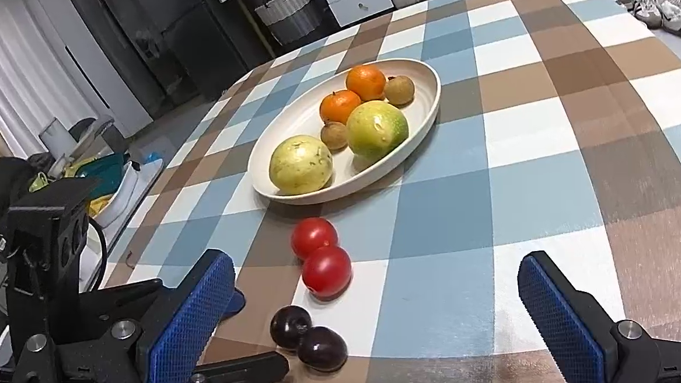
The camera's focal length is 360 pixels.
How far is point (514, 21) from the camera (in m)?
0.392
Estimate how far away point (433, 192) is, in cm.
24.5
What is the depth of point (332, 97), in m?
0.341
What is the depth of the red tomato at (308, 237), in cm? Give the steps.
Real size ≈ 3.1 cm
Endpoints: (291, 246), (333, 226)
Apparent size = √((333 − 291)² + (246 − 226)²) = 47 px
Depth = focal length × real size ÷ apparent size = 360 × 3.1 ÷ 47 = 23.7 cm
